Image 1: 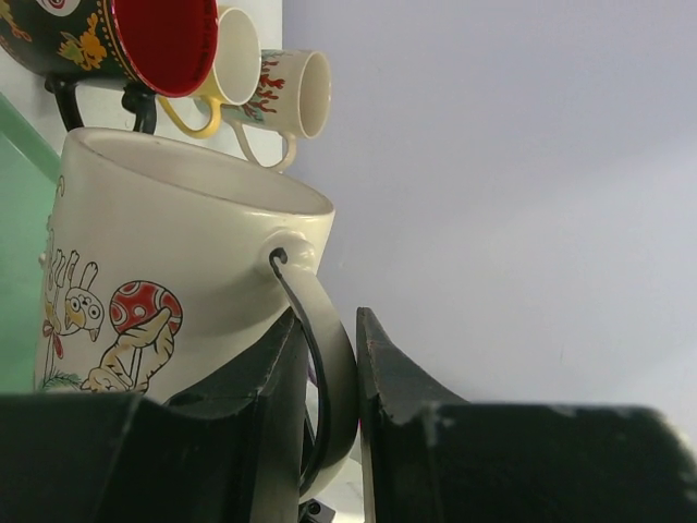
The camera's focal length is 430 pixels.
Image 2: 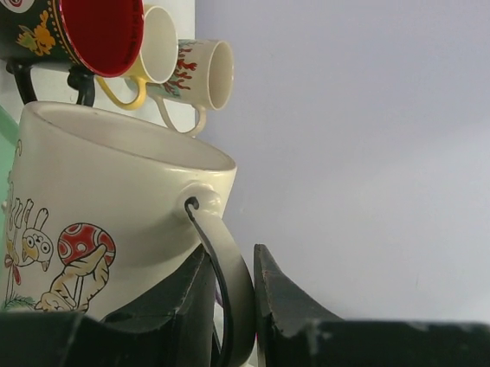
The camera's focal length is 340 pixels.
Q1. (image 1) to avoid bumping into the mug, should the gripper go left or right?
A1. right

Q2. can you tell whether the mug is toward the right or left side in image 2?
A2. left

